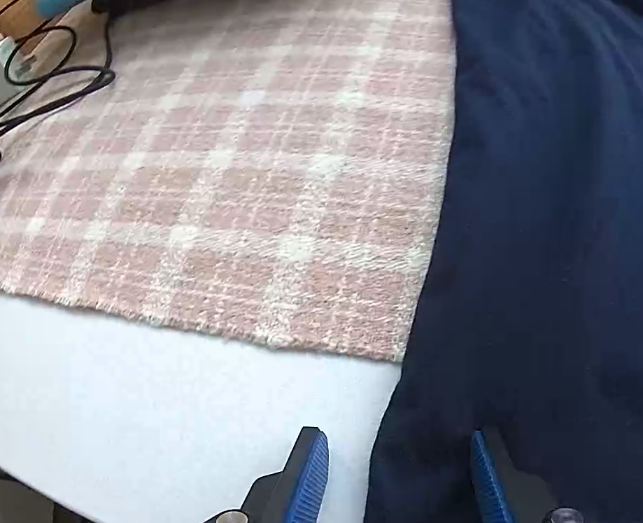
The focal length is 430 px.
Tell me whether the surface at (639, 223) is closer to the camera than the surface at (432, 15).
yes
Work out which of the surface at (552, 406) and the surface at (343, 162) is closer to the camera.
surface at (552, 406)
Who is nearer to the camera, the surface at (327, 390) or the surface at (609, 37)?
surface at (327, 390)
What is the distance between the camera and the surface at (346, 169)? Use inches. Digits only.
6.4
